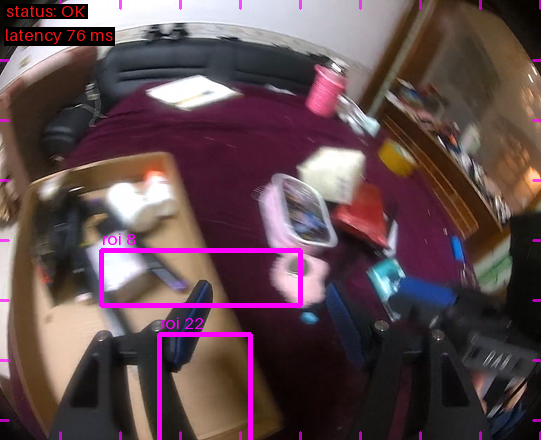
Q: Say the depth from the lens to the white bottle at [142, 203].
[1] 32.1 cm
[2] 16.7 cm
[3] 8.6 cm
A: 2
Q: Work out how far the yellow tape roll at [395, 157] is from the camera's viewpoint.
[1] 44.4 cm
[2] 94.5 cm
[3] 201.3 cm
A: 1
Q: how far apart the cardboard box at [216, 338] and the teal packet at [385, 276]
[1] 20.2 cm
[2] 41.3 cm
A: 1
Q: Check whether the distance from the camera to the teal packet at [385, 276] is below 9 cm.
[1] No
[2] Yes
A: 1
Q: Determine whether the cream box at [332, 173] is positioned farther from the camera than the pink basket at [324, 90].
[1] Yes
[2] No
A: 2
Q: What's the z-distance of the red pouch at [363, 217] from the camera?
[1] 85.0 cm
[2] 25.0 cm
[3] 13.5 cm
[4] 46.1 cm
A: 2
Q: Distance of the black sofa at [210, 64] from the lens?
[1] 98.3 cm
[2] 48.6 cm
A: 1
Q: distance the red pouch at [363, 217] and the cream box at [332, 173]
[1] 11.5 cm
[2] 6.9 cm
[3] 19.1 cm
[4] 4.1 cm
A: 2
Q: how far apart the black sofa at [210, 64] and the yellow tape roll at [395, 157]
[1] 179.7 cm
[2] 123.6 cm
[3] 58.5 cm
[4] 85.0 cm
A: 2
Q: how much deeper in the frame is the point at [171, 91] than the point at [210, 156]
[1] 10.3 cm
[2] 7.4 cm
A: 1
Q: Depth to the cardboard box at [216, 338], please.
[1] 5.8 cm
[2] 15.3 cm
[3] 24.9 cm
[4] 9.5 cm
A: 2
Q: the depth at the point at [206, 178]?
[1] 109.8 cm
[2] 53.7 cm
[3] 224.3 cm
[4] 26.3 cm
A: 4
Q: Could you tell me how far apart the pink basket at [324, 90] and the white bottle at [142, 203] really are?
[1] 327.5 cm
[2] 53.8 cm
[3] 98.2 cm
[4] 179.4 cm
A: 2
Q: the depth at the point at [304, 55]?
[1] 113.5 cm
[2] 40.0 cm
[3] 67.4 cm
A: 1
